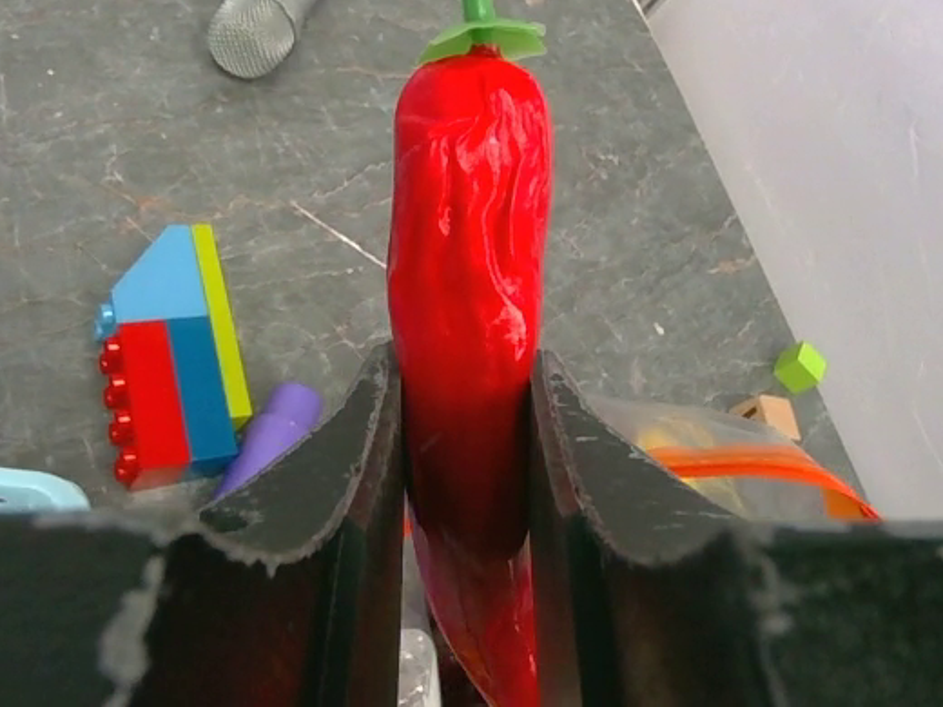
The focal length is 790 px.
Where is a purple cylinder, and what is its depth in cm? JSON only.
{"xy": [287, 417], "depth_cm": 34.4}
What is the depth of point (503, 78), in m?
0.12
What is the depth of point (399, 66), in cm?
54.3
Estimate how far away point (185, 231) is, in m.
0.36
